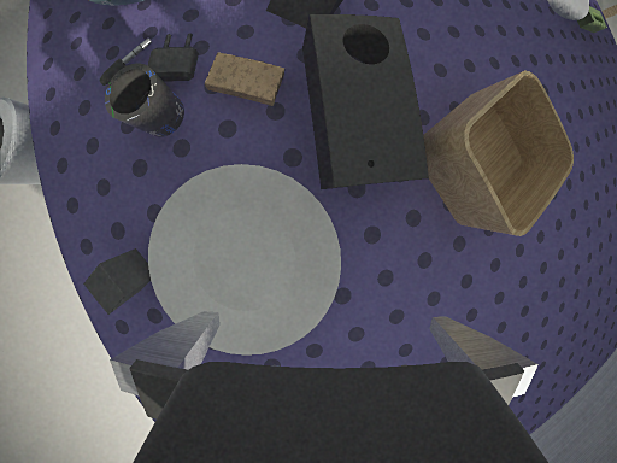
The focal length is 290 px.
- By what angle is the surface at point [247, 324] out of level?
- around 29°
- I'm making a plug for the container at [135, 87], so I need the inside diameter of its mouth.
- around 3.0 centimeters
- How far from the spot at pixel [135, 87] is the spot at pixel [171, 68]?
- around 3.5 centimeters
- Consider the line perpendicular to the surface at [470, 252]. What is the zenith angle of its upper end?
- around 0°
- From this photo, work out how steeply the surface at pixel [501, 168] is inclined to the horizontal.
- around 0°
